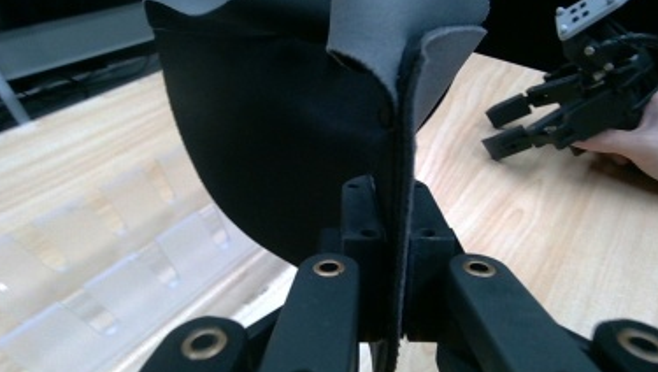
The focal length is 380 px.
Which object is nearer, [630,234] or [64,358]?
[64,358]

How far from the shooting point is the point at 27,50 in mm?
1447

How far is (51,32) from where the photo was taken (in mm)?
1495

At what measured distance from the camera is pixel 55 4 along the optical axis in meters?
1.637

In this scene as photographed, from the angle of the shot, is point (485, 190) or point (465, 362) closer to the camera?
point (465, 362)

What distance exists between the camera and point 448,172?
349 millimetres

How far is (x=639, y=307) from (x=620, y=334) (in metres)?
0.260

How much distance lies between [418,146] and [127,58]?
1.808 meters

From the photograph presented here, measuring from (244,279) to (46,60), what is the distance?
5.584 ft

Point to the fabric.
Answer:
(271,125)

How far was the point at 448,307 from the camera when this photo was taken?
0.074 m

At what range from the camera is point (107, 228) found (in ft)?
0.943

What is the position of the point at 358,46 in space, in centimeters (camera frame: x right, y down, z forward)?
(0.6, -2.6, 7.0)

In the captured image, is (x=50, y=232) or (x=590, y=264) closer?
(x=590, y=264)

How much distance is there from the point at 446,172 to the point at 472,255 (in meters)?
0.287

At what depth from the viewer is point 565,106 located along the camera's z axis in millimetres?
318

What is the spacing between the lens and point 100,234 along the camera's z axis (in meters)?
0.288

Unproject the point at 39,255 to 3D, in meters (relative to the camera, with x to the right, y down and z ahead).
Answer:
(-0.212, 0.051, 0.284)
